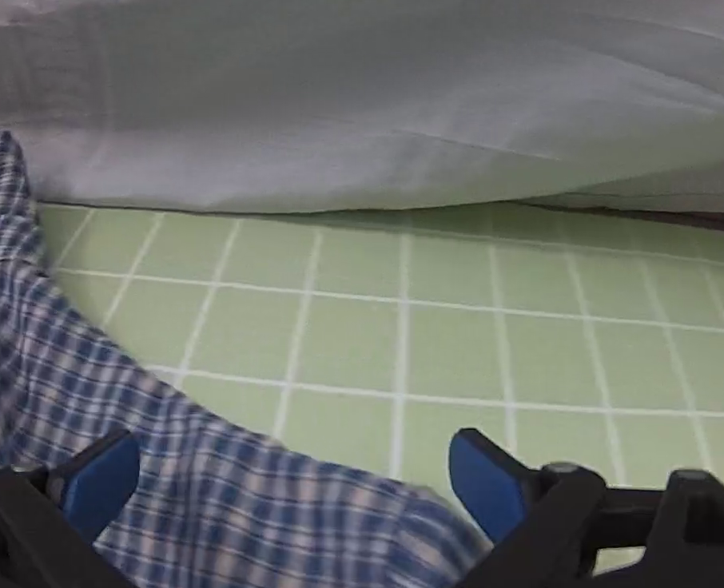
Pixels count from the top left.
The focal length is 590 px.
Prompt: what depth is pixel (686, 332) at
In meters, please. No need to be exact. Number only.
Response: 0.23

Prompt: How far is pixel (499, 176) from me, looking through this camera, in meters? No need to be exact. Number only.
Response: 0.25

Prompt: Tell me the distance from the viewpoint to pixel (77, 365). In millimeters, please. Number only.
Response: 183

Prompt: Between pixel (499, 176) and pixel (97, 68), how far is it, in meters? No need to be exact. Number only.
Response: 0.19

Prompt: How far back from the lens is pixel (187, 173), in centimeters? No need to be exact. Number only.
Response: 27

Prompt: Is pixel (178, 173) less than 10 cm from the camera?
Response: no

